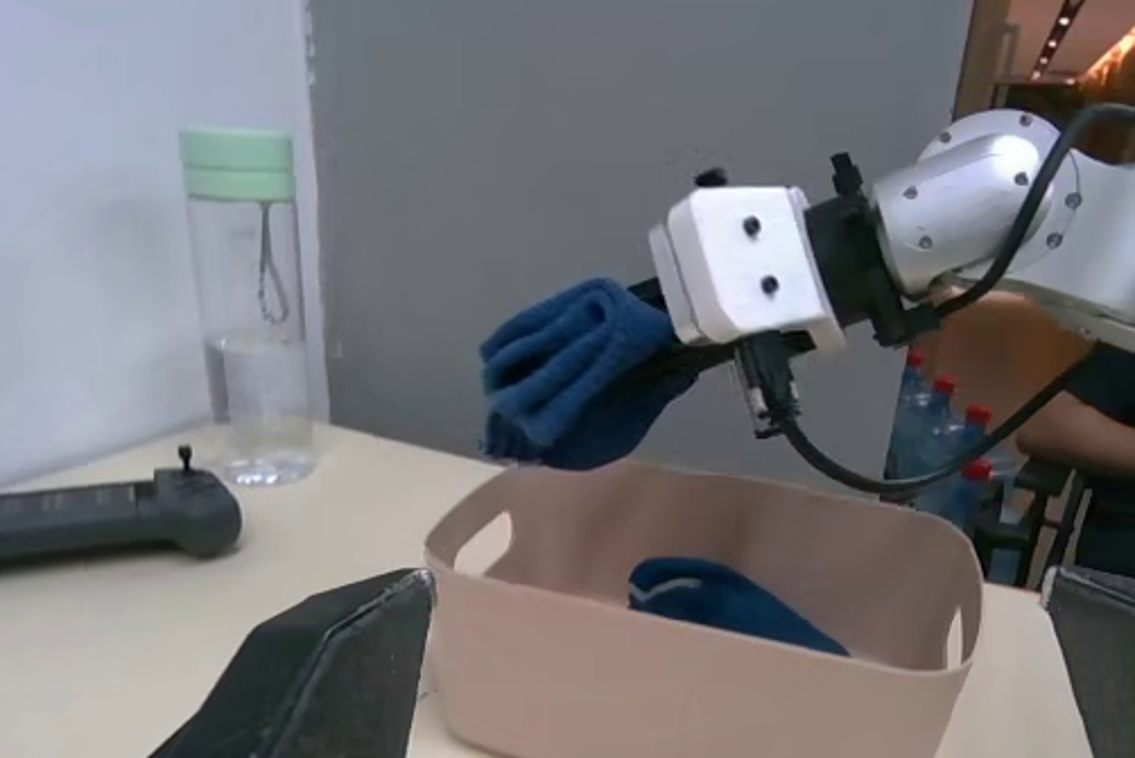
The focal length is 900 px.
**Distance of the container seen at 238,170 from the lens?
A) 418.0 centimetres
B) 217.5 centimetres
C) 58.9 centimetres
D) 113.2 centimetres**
C)

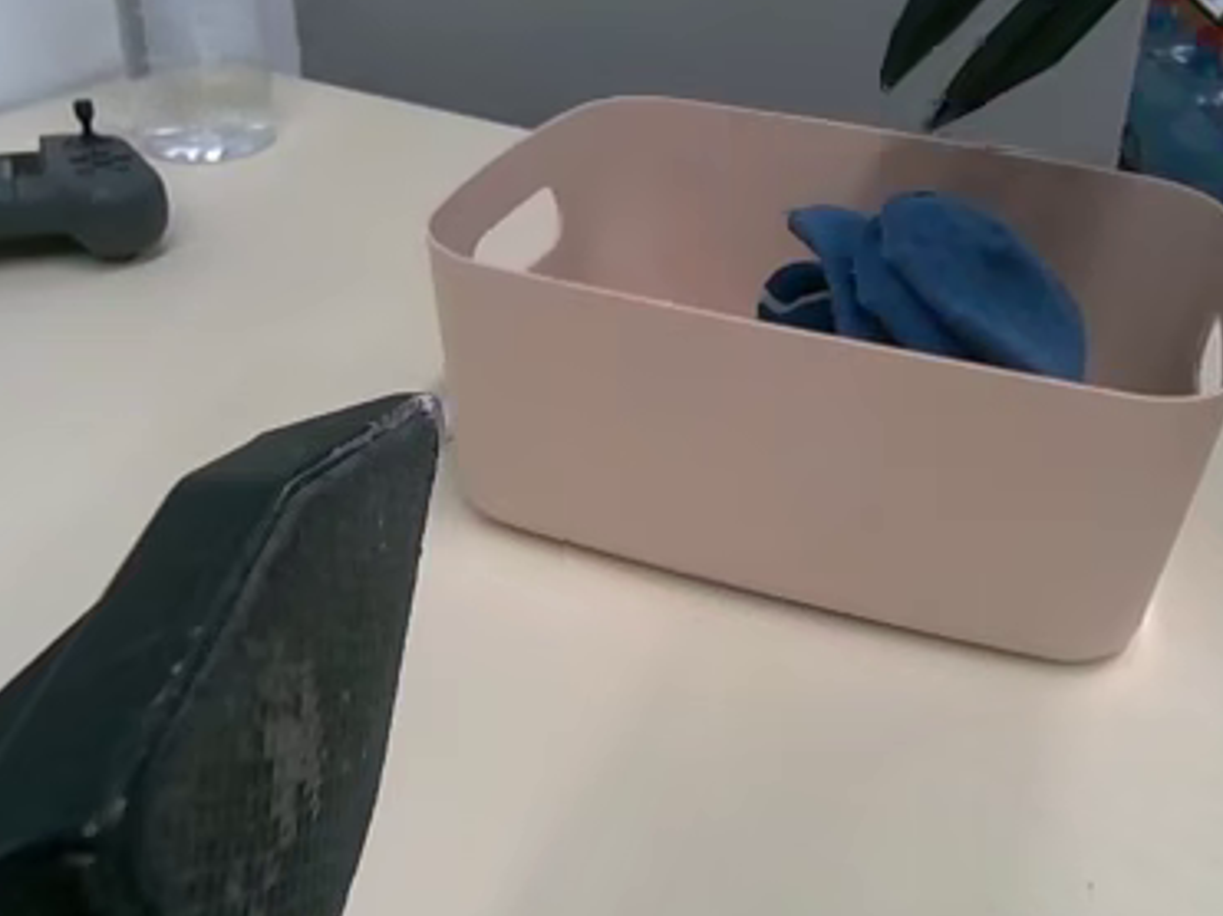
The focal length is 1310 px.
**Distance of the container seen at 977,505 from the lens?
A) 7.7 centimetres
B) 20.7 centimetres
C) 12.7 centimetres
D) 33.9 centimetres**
D)

